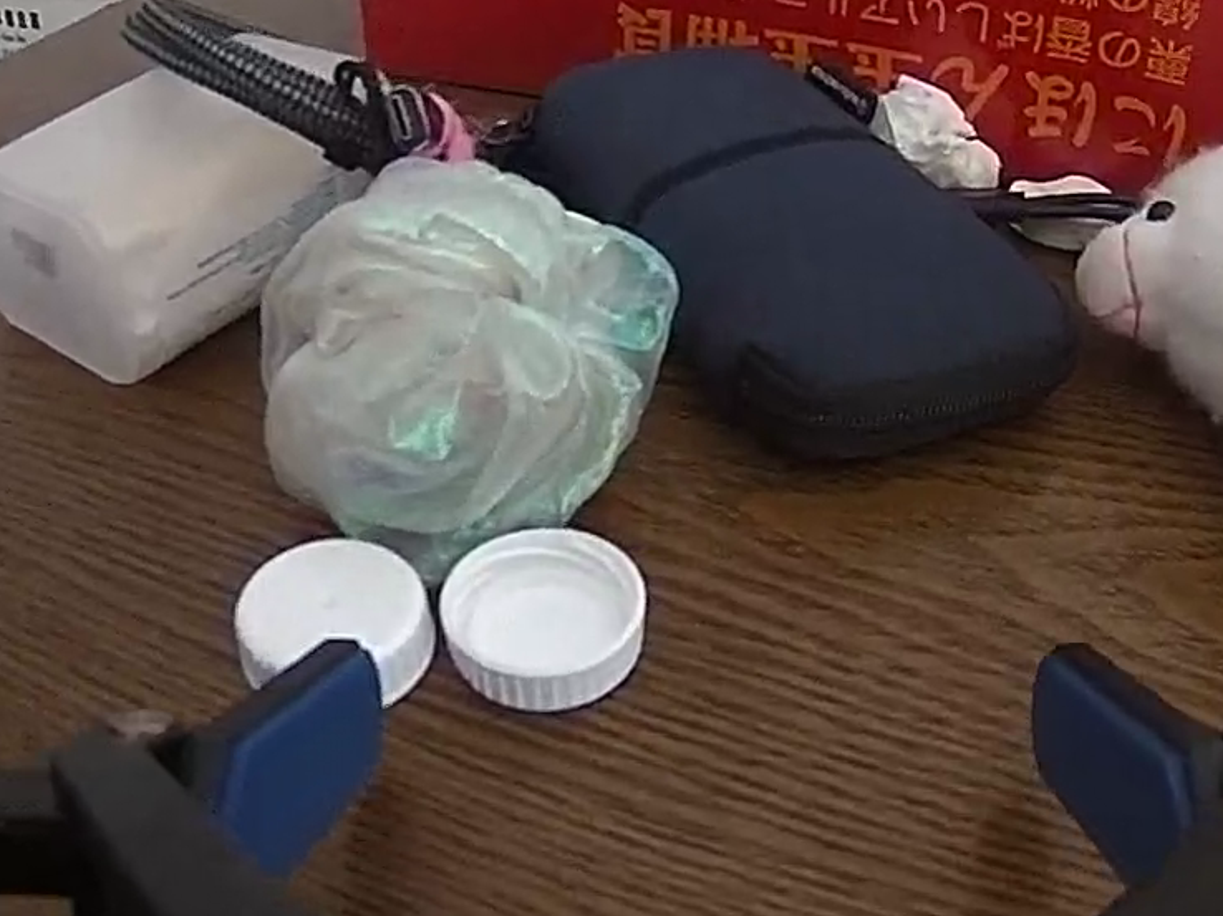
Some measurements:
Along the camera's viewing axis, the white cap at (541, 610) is 17.1 centimetres out.
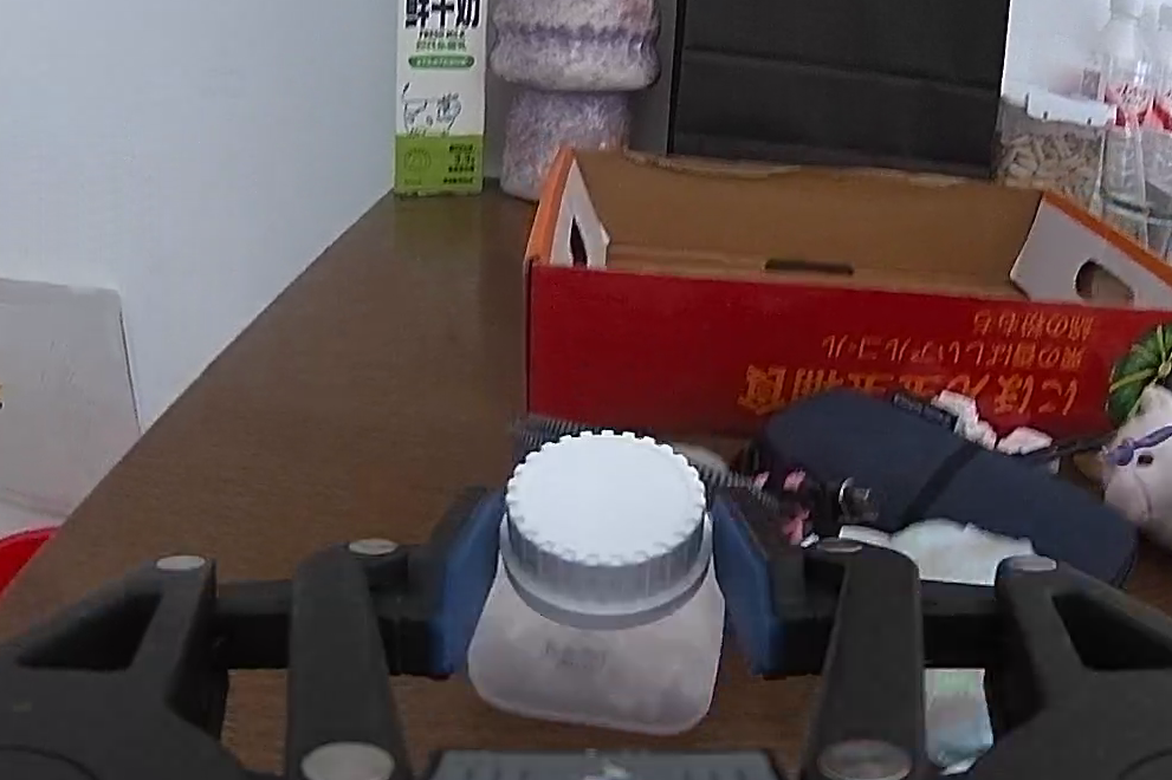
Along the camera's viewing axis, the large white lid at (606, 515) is 13.8 centimetres out.
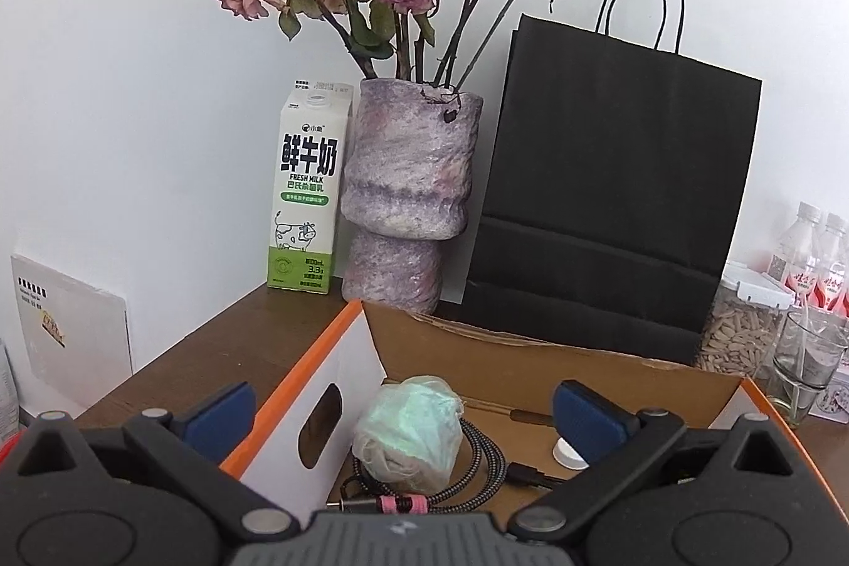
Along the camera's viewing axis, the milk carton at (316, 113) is 45.0 centimetres out.
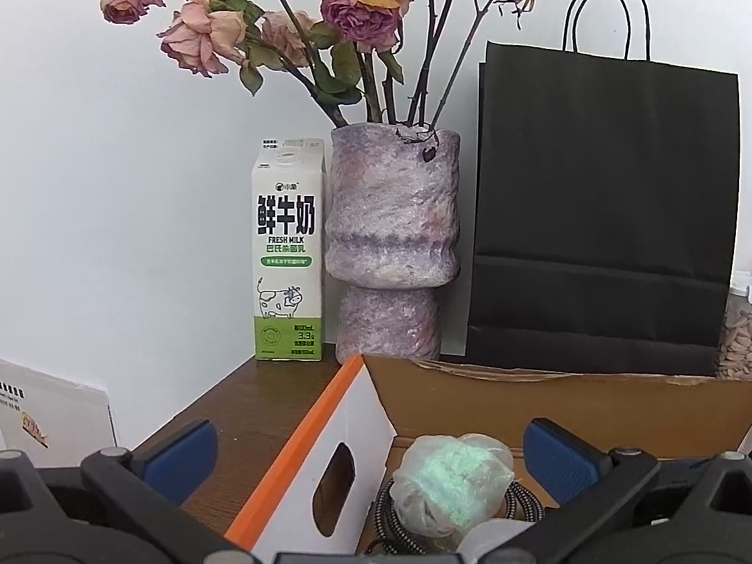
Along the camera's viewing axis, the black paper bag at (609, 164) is 37.0 centimetres out.
